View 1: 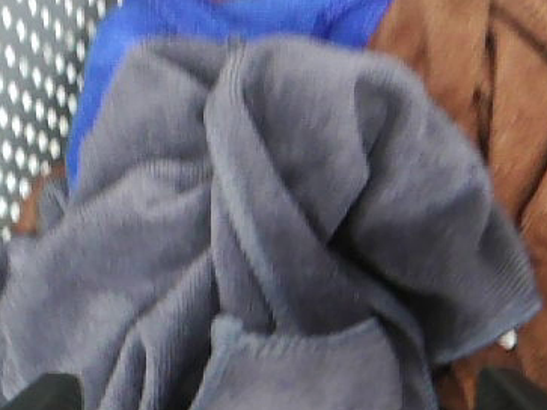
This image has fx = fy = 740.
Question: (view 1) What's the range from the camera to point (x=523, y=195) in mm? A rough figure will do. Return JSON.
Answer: {"result_mm": 245}

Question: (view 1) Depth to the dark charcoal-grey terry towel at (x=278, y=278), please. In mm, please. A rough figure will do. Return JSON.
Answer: {"result_mm": 220}

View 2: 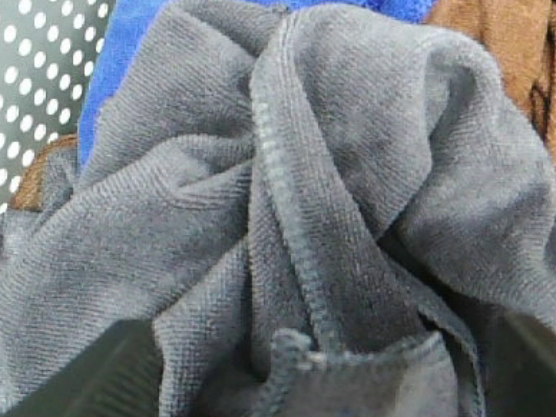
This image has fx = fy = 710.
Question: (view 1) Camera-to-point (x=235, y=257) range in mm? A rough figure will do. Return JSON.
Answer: {"result_mm": 219}

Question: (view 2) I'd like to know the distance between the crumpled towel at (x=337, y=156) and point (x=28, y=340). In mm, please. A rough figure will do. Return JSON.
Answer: {"result_mm": 95}

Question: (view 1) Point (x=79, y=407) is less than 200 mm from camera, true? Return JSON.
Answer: {"result": true}

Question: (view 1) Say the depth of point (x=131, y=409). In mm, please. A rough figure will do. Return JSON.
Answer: {"result_mm": 214}

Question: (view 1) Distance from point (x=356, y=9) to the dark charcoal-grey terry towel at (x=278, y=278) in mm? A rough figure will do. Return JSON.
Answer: {"result_mm": 103}

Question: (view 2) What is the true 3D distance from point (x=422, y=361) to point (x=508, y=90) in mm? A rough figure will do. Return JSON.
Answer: {"result_mm": 110}

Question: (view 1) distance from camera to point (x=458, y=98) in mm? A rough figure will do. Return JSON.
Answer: {"result_mm": 255}

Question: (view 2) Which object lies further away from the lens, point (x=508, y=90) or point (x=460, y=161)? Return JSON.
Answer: {"result": "point (x=508, y=90)"}

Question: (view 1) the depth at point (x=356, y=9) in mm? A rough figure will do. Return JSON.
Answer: {"result_mm": 263}

